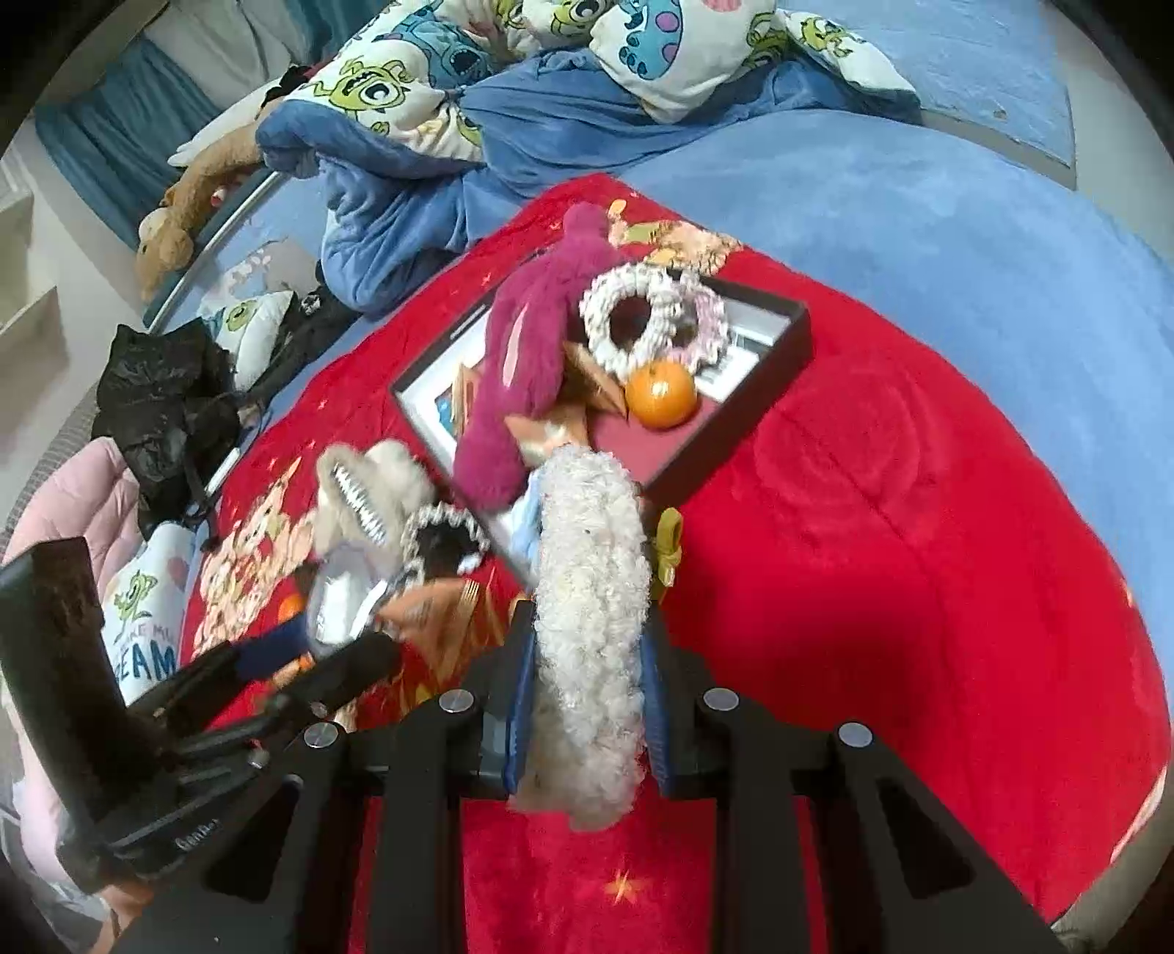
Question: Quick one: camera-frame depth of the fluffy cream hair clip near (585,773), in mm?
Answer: 86

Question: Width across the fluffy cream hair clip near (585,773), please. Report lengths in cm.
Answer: 2.3

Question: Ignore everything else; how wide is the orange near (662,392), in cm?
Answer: 4.0

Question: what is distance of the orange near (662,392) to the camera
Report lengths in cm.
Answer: 23.9

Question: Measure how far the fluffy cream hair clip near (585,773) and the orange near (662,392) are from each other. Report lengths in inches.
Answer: 7.8

